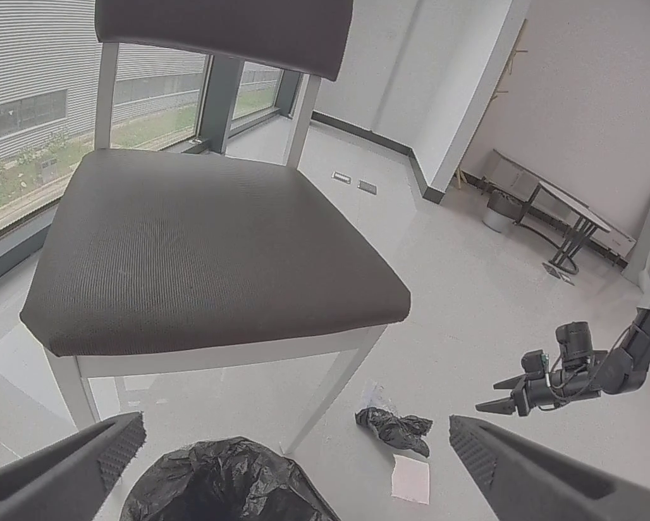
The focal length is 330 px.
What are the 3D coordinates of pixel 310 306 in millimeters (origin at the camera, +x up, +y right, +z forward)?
(-41, -13, 291)

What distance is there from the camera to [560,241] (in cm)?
280.3

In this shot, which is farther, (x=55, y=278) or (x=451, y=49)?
(x=451, y=49)

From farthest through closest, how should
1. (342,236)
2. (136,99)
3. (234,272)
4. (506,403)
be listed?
(136,99), (506,403), (342,236), (234,272)

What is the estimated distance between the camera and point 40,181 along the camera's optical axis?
71.5 cm

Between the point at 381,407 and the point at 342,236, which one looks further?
the point at 381,407

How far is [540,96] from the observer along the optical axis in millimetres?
2532

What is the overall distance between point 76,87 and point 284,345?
38.21 inches

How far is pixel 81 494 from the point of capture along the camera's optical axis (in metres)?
0.054

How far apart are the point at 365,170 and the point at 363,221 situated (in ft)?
2.828

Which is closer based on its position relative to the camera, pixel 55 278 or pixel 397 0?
pixel 55 278

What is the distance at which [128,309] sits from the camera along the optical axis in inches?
8.41

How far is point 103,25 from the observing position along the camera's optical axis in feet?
1.040

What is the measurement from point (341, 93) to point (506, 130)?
5.213 feet

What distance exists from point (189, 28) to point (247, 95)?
1.897 metres

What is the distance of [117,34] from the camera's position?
1.085ft

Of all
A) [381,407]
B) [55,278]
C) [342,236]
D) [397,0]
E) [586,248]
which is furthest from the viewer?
[586,248]

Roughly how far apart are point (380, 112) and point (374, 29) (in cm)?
78.3

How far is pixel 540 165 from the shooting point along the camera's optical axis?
9.231 ft

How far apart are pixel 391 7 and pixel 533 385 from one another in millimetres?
3204

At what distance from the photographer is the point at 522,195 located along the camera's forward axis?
2.934 metres

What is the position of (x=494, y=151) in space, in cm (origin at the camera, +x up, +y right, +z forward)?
(101.7, 161.6, 287.7)

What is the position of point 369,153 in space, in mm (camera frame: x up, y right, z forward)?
(907, 390, 2732)
